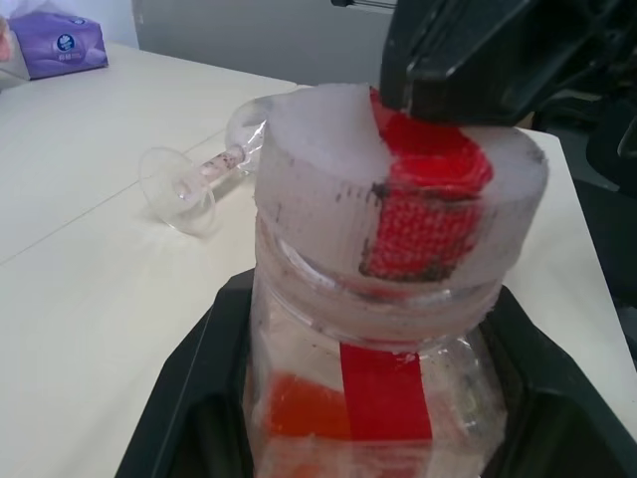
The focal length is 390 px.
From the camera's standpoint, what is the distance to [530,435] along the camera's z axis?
0.061 m

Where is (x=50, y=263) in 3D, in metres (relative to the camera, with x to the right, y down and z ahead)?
(-0.176, 0.014, 0.256)

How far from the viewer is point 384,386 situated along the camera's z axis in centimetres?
6.1

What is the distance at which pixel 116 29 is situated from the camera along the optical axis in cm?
75.3

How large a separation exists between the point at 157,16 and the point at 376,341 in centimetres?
90.7

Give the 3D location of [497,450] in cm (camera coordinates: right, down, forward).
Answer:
(2.9, 3.4, 6.3)

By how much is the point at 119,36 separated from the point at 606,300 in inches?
34.94

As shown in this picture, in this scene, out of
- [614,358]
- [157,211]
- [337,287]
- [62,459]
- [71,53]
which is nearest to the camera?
[337,287]

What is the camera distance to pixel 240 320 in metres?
0.069

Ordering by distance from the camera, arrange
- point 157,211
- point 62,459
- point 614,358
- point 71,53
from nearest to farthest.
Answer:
point 62,459, point 614,358, point 157,211, point 71,53

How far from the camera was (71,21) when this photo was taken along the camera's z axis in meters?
0.562

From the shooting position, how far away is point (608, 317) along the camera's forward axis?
0.259 m

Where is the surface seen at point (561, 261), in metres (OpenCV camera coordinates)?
(0.188, 0.015, 0.303)

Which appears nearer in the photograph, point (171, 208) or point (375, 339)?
point (375, 339)

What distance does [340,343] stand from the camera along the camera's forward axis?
0.062 meters

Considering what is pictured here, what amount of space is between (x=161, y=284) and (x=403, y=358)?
0.718 ft

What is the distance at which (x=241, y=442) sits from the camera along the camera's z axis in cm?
6.2

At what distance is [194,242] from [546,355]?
25.7cm

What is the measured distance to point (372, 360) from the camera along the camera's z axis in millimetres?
62

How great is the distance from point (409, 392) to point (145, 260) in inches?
9.61

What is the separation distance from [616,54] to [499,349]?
0.052 m

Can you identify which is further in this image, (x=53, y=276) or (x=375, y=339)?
(x=53, y=276)
